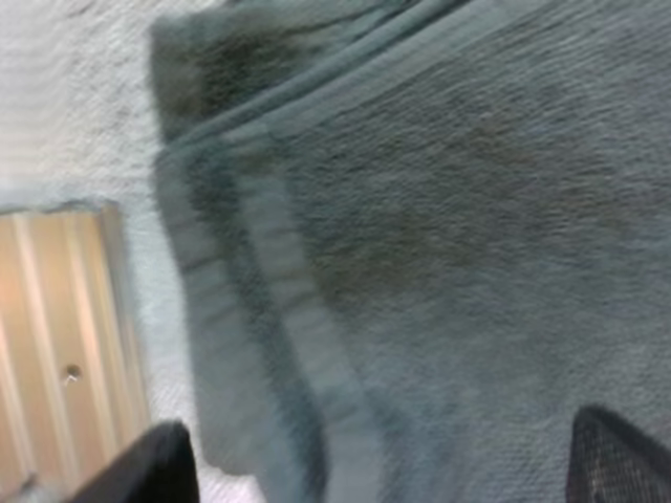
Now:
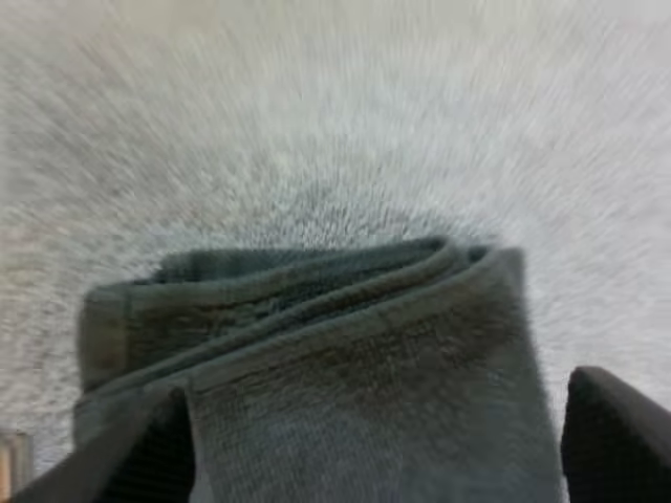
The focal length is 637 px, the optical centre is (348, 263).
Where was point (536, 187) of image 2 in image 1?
out of view
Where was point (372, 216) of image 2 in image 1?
out of view
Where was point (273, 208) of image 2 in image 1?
out of view
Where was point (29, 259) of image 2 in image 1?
[86, 0]
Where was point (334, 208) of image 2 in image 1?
out of view
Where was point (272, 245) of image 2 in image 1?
out of view
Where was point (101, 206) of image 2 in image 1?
out of view
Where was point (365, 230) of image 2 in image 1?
out of view
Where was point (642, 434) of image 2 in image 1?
on the gripper
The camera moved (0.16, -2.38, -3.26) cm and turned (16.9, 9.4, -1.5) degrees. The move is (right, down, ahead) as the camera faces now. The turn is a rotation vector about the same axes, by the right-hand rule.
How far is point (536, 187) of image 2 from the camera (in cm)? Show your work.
In image 1: out of view, so can't triangulate
Depth by eye ≈ 22.8 cm
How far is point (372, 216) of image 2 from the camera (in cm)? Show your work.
In image 1: out of view, so can't triangulate
Depth by eye ≈ 23.1 cm
